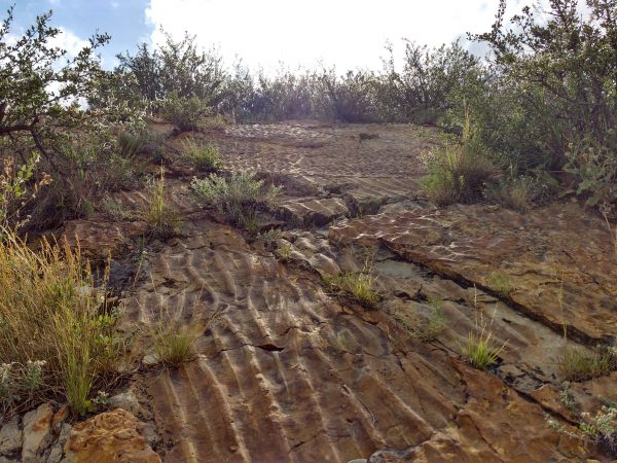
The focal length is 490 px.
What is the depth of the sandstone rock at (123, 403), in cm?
223.2
